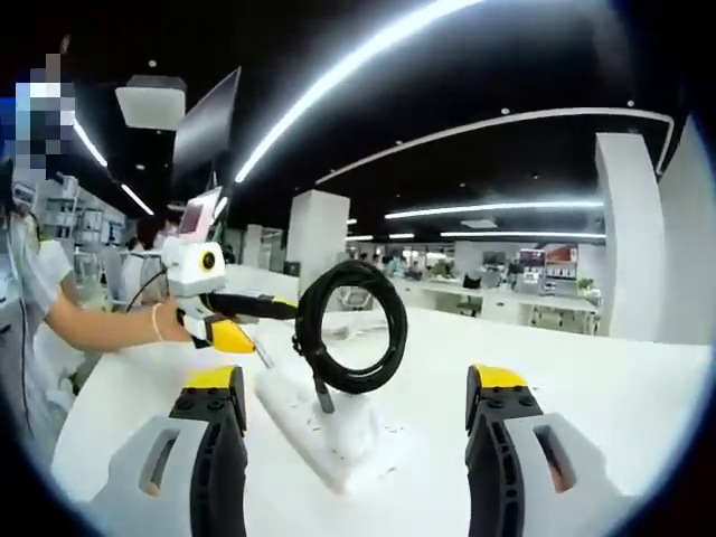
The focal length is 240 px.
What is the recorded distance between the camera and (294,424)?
0.193m

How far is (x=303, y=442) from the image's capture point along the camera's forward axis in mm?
173

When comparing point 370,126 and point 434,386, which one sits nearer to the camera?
point 434,386

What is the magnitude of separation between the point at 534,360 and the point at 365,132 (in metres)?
3.368

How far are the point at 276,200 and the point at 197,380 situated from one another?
5.936 metres

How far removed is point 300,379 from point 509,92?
2941 millimetres

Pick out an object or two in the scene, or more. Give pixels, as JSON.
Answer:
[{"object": "strip", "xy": [319, 432]}]

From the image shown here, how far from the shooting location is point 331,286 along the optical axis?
0.152 metres

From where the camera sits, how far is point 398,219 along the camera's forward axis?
5.186m

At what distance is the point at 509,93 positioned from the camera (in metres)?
1.599

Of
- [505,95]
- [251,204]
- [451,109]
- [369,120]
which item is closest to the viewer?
[505,95]

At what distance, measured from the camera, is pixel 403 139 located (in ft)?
9.854

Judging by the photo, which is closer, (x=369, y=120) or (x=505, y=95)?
(x=505, y=95)

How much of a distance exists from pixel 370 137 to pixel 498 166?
81.62 inches

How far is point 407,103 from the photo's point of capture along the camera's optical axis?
2.270 meters

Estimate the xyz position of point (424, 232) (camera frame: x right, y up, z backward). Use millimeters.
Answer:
(1502, 779, -5032)

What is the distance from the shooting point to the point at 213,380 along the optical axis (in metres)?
0.085

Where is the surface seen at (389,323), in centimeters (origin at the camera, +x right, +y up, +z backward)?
(2.7, -4.6, -18.7)
